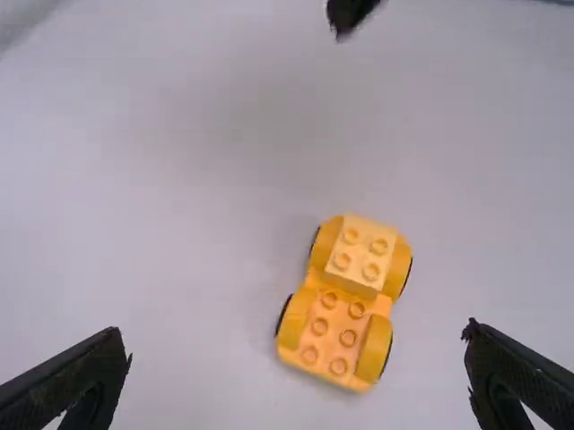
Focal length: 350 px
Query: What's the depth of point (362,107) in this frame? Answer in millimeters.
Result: Roughly 303 mm from the viewpoint.
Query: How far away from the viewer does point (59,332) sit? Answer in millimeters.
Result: Maybe 207 mm.
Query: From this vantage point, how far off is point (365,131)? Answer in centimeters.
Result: I'd say 29.0 cm.
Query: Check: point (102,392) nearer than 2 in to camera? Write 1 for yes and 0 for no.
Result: 0
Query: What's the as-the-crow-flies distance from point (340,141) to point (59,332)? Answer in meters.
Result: About 0.233 m, straight-line.
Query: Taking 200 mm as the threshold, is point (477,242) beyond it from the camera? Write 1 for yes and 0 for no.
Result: 1
